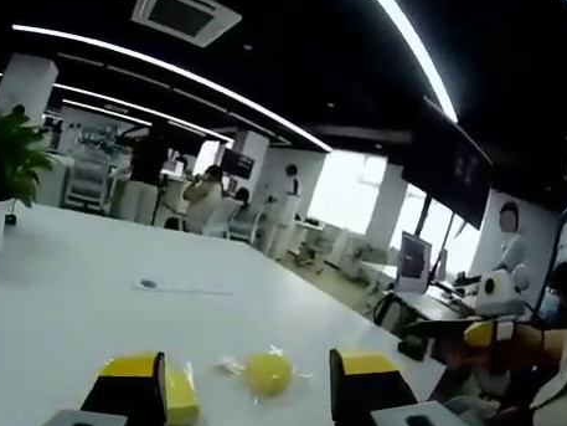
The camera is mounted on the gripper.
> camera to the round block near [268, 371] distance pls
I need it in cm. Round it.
36
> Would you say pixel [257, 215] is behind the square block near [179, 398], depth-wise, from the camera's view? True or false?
true
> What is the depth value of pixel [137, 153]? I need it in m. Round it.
2.51
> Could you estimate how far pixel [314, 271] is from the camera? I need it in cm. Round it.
483
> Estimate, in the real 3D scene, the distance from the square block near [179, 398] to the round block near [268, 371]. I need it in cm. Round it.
16
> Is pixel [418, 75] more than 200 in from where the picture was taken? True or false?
false
